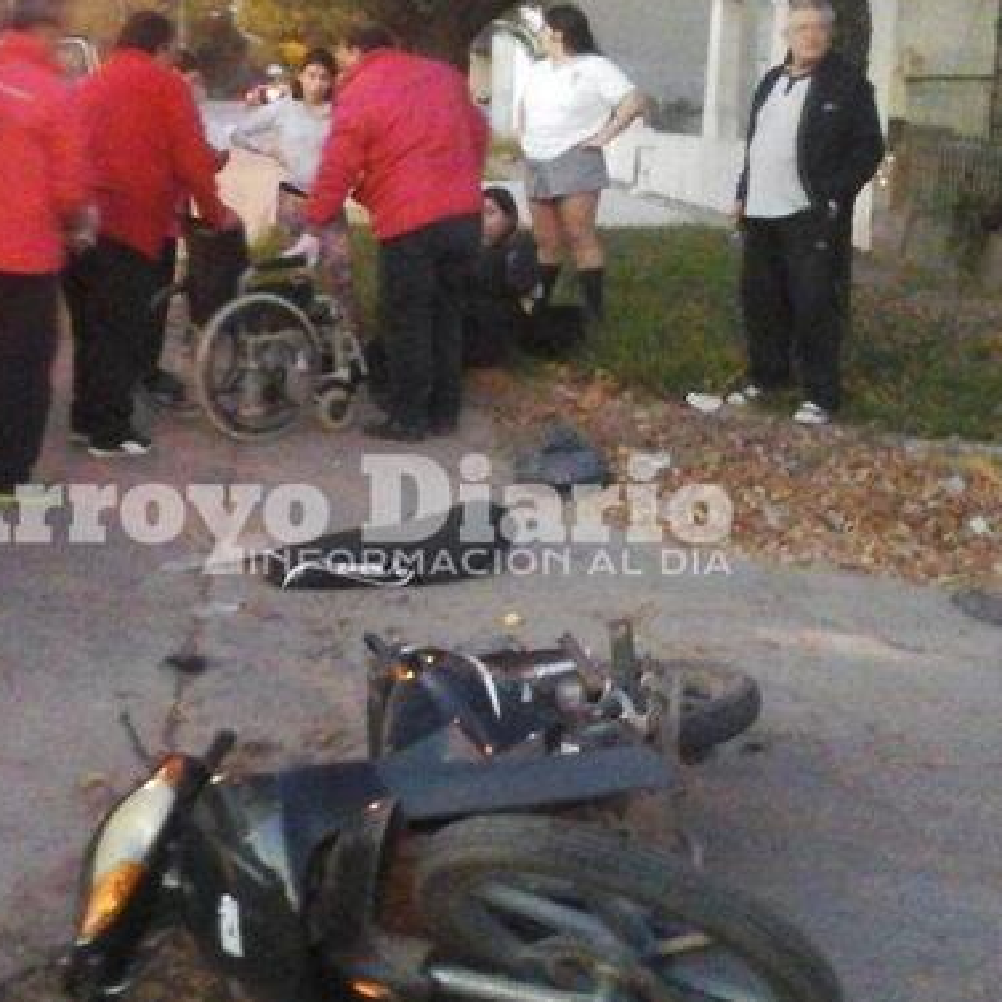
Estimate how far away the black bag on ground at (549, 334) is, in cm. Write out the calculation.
Edges: (519, 331), (586, 331)
Physical span ≈ 32.4 cm
Apparent span = 586 - 519 = 67 px
Focal length ≈ 2280 px
Depth = focal length * physical span / apparent span = 2280 * 32.4 / 67 = 1102.6 cm
